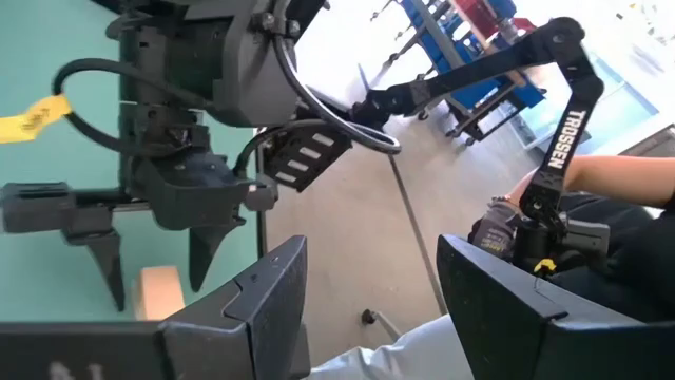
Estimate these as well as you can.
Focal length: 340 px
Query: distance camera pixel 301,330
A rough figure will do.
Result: 13 in
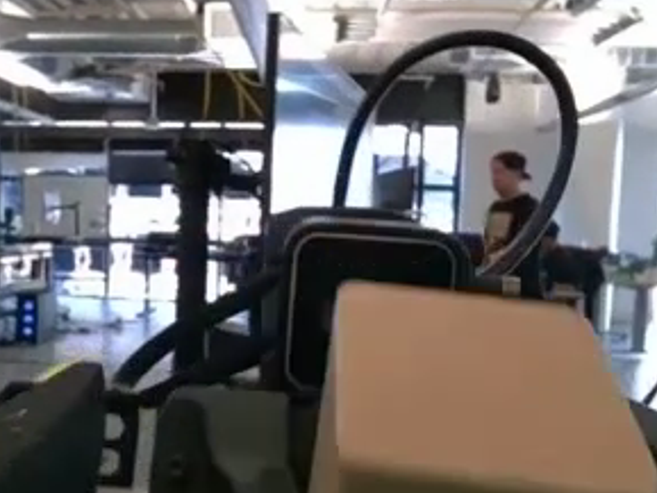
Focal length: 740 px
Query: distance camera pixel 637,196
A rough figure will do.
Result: 199 in
